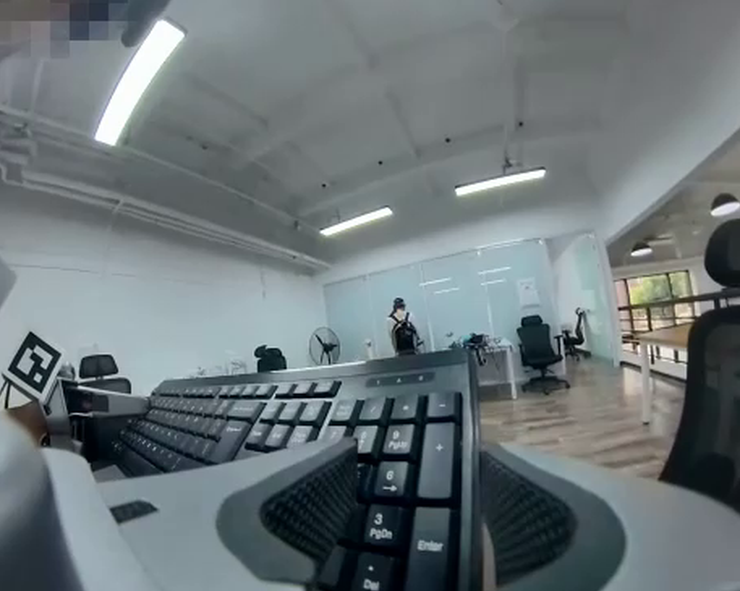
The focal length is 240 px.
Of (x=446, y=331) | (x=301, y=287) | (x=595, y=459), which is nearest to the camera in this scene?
(x=595, y=459)

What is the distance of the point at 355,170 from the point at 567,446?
4027 mm

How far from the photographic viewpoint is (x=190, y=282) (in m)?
2.870

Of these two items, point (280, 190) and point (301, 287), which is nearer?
point (280, 190)

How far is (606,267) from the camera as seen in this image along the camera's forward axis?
8.657ft

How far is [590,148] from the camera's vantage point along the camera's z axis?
8.006 ft

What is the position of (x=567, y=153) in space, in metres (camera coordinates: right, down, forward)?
(2.783, -2.221, 2.658)

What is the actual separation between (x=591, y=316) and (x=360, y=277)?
4.166m

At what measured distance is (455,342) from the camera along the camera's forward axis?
3103mm

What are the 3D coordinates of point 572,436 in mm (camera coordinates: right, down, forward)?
(1493, 1052, 1263)

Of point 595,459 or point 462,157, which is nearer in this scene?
point 595,459

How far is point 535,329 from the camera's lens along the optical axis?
9.473ft

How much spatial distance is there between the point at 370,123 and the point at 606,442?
378.2cm

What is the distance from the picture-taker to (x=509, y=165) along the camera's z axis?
7.736ft

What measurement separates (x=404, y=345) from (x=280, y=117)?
2.974 metres

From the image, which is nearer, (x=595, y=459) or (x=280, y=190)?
(x=595, y=459)

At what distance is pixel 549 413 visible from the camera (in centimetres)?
174.9

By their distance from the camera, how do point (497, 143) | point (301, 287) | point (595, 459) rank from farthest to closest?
point (301, 287)
point (497, 143)
point (595, 459)

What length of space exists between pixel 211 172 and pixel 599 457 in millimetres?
4887

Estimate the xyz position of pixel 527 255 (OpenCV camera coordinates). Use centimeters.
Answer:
(235.2, -66.9, 323.4)

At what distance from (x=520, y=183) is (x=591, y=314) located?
2540 millimetres

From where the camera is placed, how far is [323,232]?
356.4 centimetres

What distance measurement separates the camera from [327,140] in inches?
111.43
